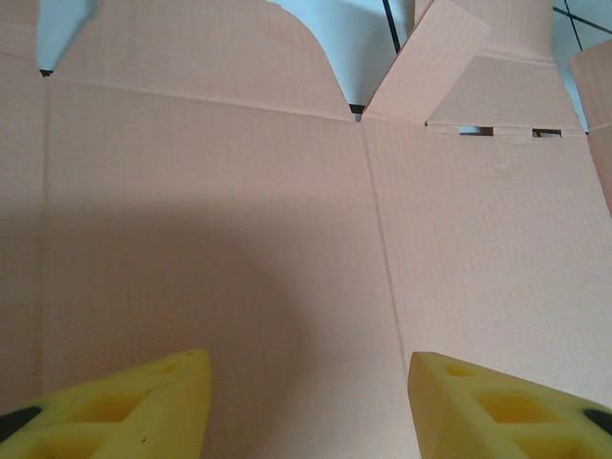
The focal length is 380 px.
### Which one is less deep in the scene, the surface at (513, 254) or the surface at (269, 379)? Return JSON.
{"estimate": "surface at (269, 379)"}

### What's the range from the camera to the surface at (271, 166), in cm? Round it. Return JSON.
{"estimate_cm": 12}

### Compute the depth of the surface at (537, 380) in camera coordinates. I need it in cm. Round it. Return JSON.
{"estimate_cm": 17}

### Does the surface at (168, 295) lie farther from the camera than the surface at (443, 333)? Return JSON.
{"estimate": false}

### Tell me how far it is between the surface at (443, 333) and the surface at (168, 295). I need it in cm. Round it. Return JSON.
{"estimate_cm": 10}

### For this image, determine the depth of the surface at (184, 115). I need it in cm. Round it. Return JSON.
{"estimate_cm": 11}

### What distance is there between the surface at (271, 166) and the surface at (184, 115), in cm? Round it. Return JSON.
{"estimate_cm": 3}

